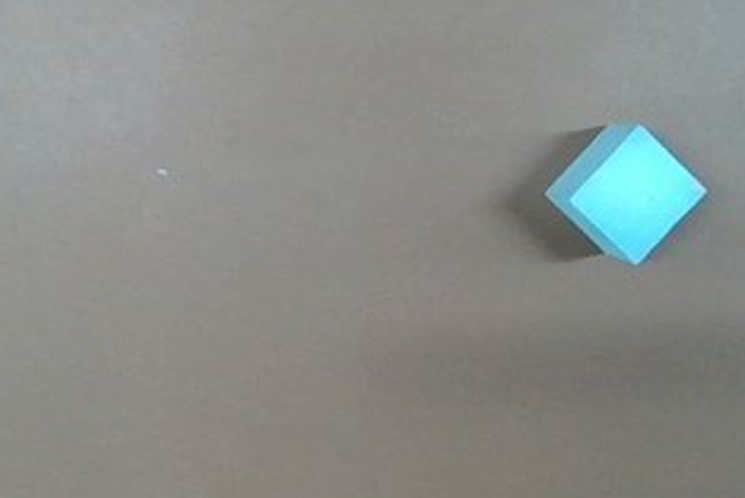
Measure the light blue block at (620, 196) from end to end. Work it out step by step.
Physical size ≈ 7.1 cm
Edge pixels: (583, 235), (667, 147)
Apparent size = √((667 - 583)² + (235 - 147)²) = 122 px
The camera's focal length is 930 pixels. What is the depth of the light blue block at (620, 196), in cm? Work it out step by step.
Depth = focal length · physical size / apparent size = 930 · 7.1 / 122 = 54.1 cm
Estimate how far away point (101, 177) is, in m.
0.61
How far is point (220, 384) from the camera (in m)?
0.63
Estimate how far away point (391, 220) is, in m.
0.61
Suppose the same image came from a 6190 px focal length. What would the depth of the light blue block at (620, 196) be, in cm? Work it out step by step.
Depth = focal length · physical size / apparent size = 6190 · 7.1 / 122 = 360.2 cm
